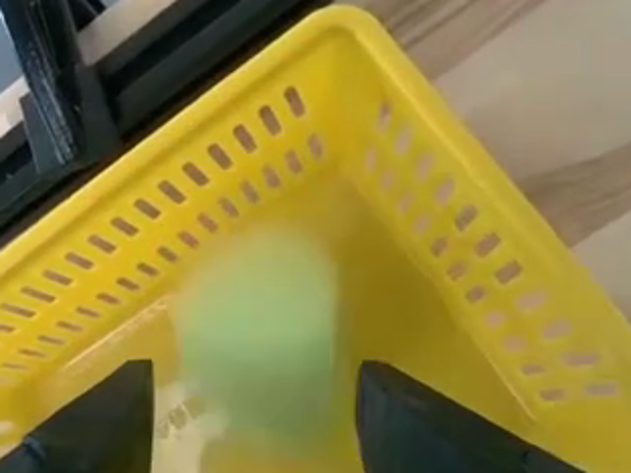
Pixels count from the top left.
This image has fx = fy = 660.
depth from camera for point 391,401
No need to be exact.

Around 9 cm.

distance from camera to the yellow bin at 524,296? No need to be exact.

Around 14 cm.

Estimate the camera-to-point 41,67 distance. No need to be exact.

Around 17 cm.

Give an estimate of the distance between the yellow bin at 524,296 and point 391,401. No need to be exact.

Around 6 cm.

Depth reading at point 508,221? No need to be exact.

Around 13 cm.

